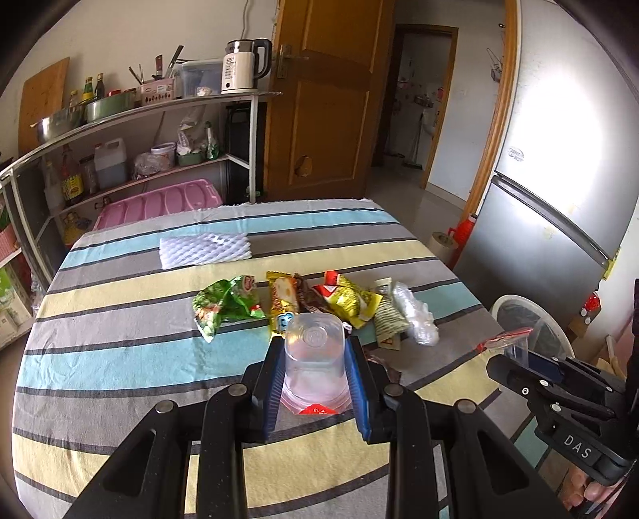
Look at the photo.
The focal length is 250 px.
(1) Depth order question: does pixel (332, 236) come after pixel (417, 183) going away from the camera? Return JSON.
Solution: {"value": false}
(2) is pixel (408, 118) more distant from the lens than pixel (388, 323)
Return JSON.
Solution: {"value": true}
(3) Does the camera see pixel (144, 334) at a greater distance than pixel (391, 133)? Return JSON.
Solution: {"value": false}
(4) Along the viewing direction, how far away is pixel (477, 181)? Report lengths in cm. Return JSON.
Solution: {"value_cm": 100.7}
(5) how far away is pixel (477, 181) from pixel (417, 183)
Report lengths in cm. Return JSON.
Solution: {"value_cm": 159.4}
